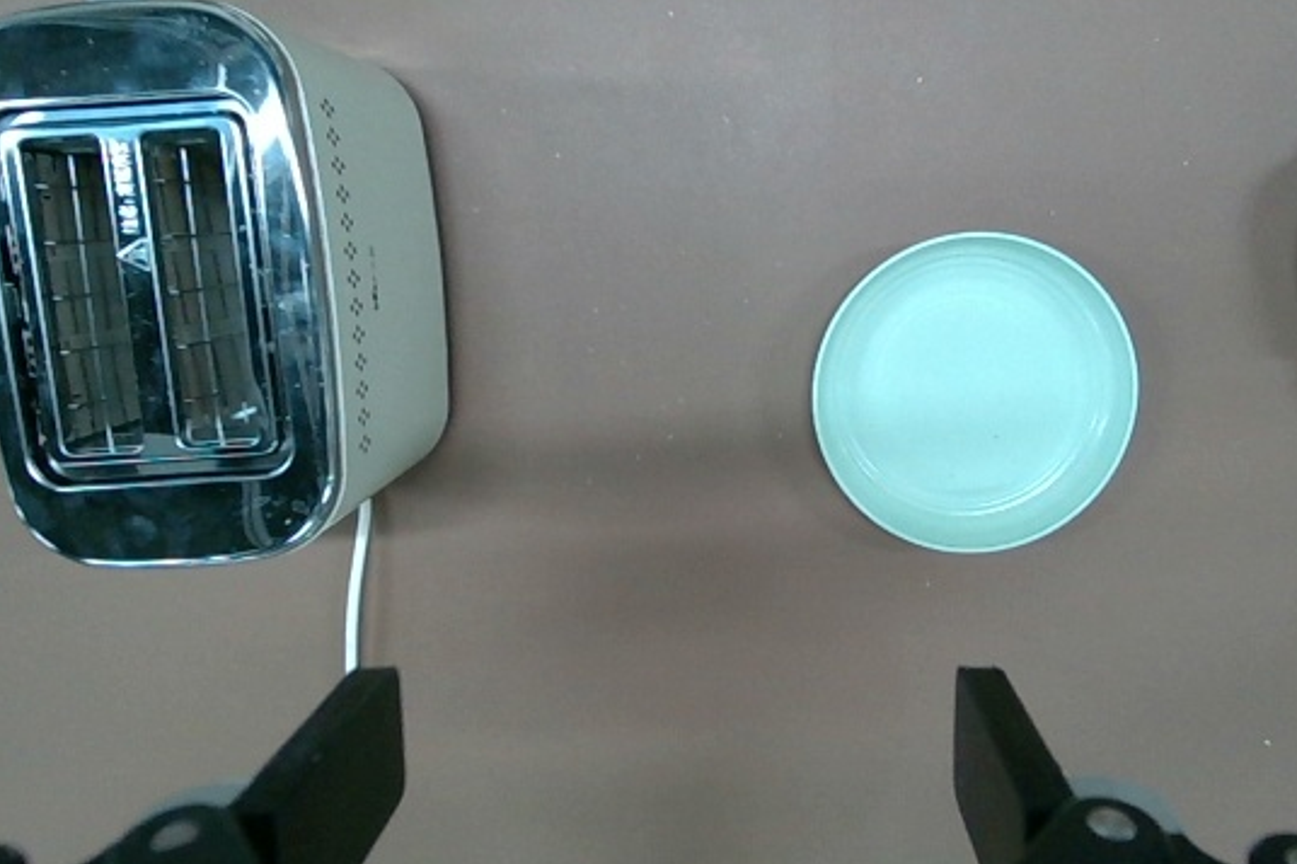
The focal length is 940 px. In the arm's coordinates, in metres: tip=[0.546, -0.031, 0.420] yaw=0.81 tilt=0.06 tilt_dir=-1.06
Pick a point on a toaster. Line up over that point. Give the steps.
Toaster: at (204, 260)
Where the gripper would land: (737, 333)
Error right in the picture ≈ -0.244 m
Error up in the picture ≈ 0.060 m
Picture right, in the arm's axes = (cos(yaw), sin(yaw)) = (cos(0.81), sin(0.81)) = (0.689, 0.724)
Picture up, in the arm's axes = (-sin(yaw), cos(yaw)) = (-0.724, 0.689)
Move = error right × picture right + error up × picture up = -0.244 × (0.689, 0.724) + 0.060 × (-0.724, 0.689) = (-0.212, -0.135) m
New position = tip + move = (0.546, -0.031) + (-0.212, -0.135) = (0.334, -0.166) m
Length of the move = √((-0.212)² + (-0.135)²) = 0.251 m
Lined up before moving (within 0.02 m)? 0.251 ≥ 0.02, so no
